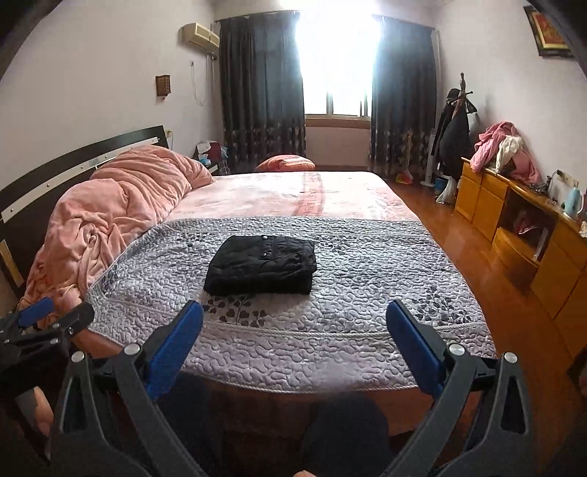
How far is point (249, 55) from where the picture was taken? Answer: I'd say 97.7 in.
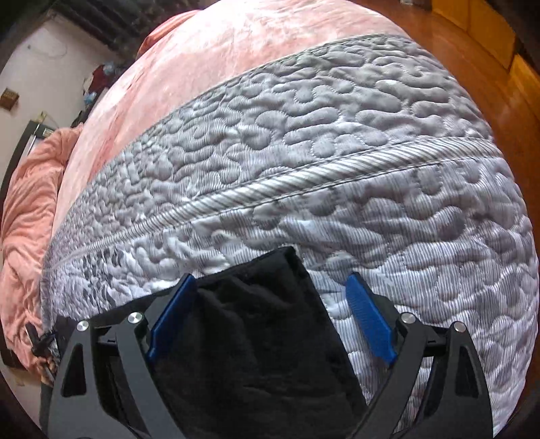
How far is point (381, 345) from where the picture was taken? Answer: I'd say 2.5 in.
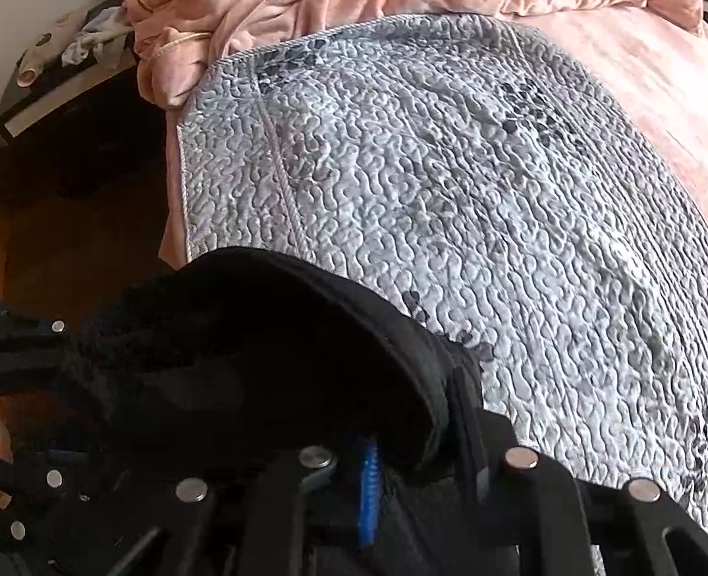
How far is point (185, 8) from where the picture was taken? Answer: I'd say 20.6 in.
